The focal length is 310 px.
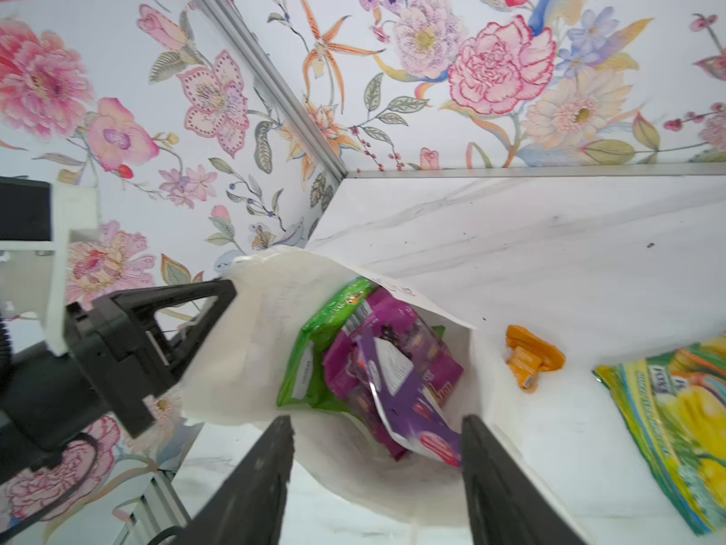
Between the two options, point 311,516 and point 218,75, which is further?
point 218,75

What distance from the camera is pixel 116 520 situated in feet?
2.00

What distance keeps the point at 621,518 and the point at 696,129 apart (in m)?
0.44

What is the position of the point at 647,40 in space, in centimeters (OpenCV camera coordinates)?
(33.1, -25.0, 32.9)

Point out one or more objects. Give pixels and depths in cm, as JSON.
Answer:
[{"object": "small orange sachet", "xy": [531, 356], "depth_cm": 36.7}, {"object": "green packet", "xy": [322, 339], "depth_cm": 32.7}]

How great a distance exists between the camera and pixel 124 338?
0.18 meters

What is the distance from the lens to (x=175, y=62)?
0.54 meters

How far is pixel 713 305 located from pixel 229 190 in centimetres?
75.4

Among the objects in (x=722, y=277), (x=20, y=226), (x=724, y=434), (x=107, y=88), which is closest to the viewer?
(x=20, y=226)

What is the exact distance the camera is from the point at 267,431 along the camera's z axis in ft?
0.29

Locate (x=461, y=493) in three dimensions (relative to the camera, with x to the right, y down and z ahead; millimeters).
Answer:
(77, 160, 241)

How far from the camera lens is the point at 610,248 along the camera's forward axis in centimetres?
38.7

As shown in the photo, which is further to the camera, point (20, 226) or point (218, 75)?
point (218, 75)

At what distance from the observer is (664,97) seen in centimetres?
36.3

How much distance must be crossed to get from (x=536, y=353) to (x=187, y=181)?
63.4 centimetres

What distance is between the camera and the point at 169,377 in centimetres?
21.4

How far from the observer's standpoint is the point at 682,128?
0.38 metres

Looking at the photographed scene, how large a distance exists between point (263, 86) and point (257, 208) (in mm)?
242
